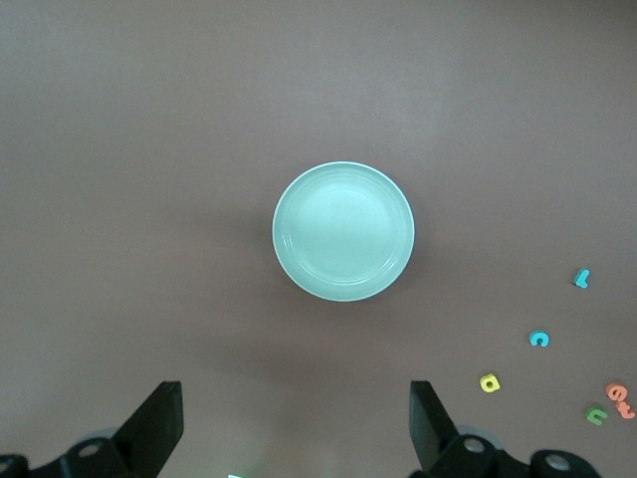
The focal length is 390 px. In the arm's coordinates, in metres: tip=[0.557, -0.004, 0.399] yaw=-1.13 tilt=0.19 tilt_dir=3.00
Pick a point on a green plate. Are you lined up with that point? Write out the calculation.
Green plate: at (343, 219)
Where the gripper would land: (343, 219)
Error right in the image: about 0.001 m
Error up in the image: about 0.000 m
Image right, in the arm's axes = (cos(yaw), sin(yaw)) = (cos(-1.13), sin(-1.13)) = (0.427, -0.904)
Image up, in the arm's axes = (-sin(yaw), cos(yaw)) = (0.904, 0.427)
Move = error right * image right + error up * image up = 0.001 * (0.427, -0.904) + 0.000 * (0.904, 0.427) = (0.000, -0.001) m
Goal = tip + move = (0.557, -0.004) + (0.000, -0.001) = (0.557, -0.005) m
Length of the move = sqrt(0.000^2 + (-0.001)^2) = 0.001 m
Lined up (within 0.02 m)? 0.001 < 0.02, so yes
